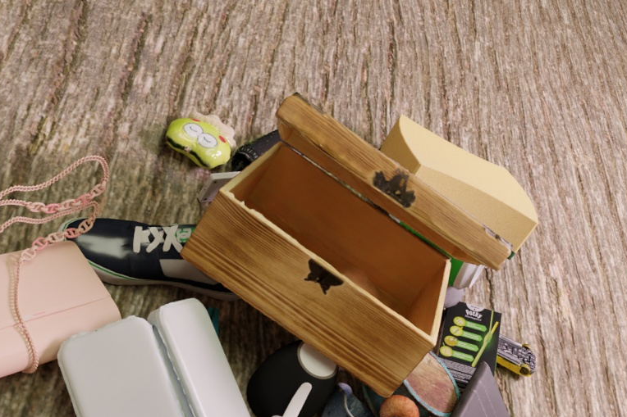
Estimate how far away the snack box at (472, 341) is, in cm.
106.1
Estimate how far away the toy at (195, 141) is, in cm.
103.9
